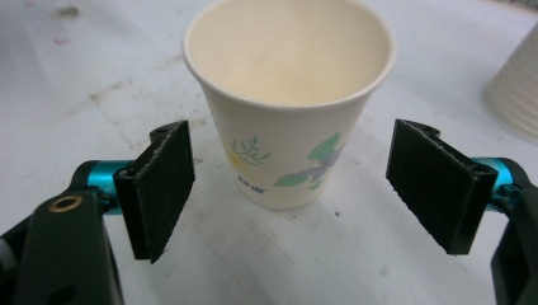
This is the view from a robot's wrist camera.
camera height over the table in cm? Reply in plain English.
It's 12.8 cm up.
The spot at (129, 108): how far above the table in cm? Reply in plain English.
It's 0.0 cm up.
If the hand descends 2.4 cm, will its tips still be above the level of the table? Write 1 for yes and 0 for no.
1.
